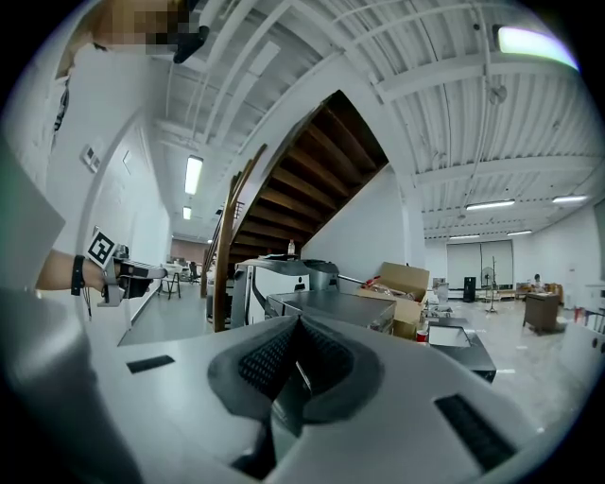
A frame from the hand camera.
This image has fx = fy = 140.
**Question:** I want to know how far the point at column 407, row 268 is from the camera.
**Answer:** Around 140.0 cm.

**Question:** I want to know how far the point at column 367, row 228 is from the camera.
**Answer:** Around 182.4 cm.

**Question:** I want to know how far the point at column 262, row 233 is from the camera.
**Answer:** Around 194.5 cm.

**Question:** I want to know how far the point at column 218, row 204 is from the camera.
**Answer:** Around 317.6 cm.

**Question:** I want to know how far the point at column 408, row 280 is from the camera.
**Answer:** Around 131.0 cm.

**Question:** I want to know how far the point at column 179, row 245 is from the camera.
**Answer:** Around 384.9 cm.

